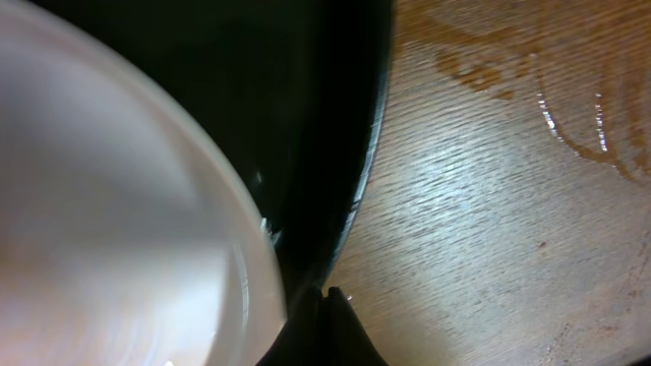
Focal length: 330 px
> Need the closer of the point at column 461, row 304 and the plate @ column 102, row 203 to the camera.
the plate @ column 102, row 203
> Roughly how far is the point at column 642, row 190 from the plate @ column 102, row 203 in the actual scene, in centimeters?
approximately 24.9 cm
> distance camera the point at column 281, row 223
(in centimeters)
approximately 12.7 cm
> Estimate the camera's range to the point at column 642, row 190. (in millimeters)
approximately 171 mm
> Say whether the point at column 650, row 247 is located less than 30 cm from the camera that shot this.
yep
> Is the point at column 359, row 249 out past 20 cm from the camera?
nope
